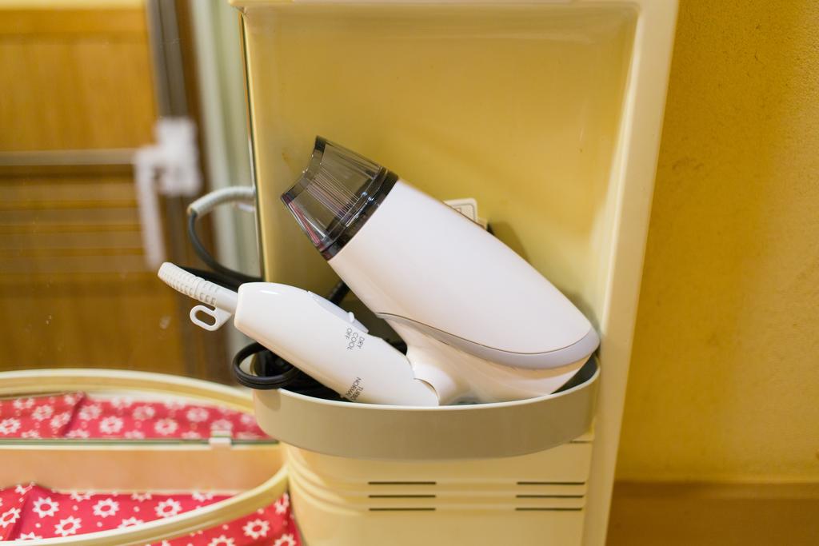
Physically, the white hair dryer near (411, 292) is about ten inches in length.
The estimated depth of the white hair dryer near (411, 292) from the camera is fifteen inches.
